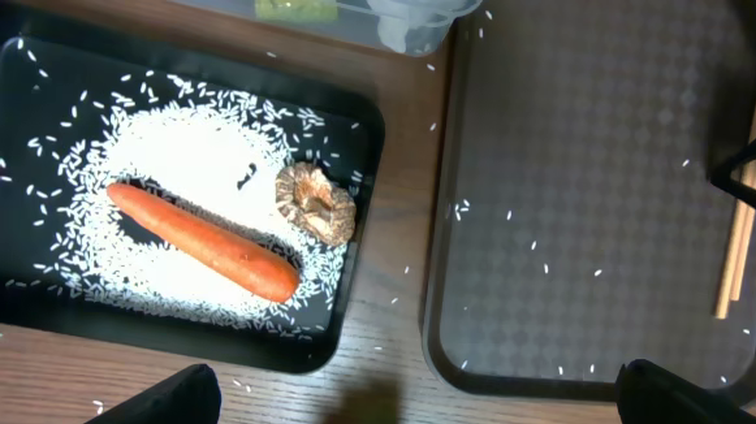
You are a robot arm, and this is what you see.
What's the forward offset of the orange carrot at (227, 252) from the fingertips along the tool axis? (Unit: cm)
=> 17.0 cm.
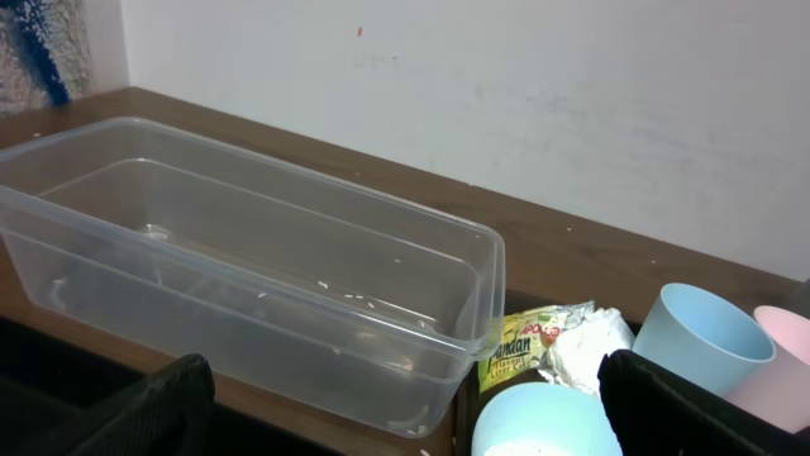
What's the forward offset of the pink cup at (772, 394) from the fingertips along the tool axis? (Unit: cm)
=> 14.0 cm.
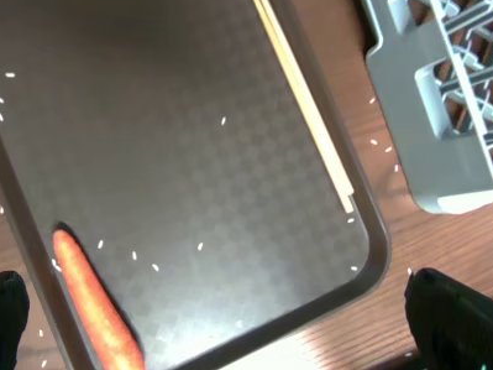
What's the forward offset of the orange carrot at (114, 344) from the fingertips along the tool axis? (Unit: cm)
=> 14.4 cm.
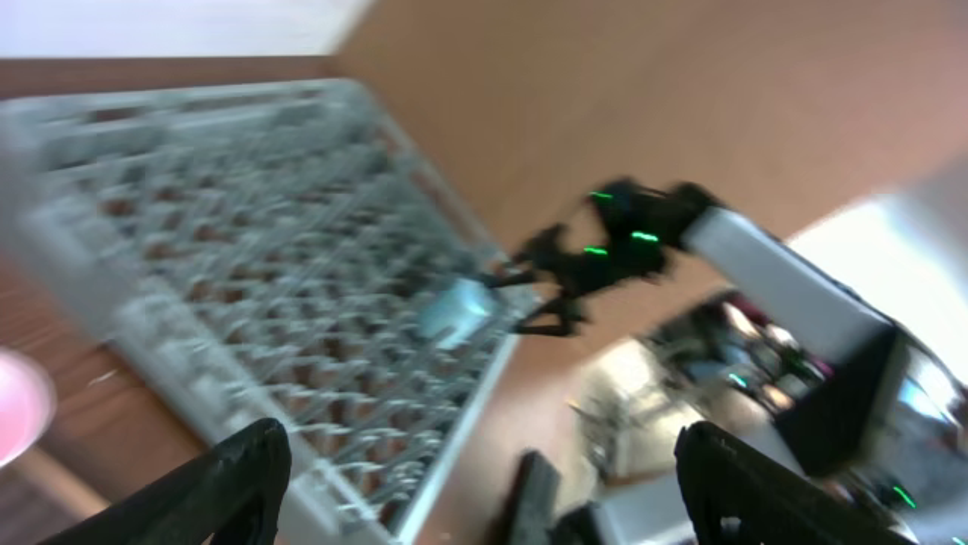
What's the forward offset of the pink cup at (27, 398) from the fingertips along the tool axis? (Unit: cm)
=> 15.2 cm.
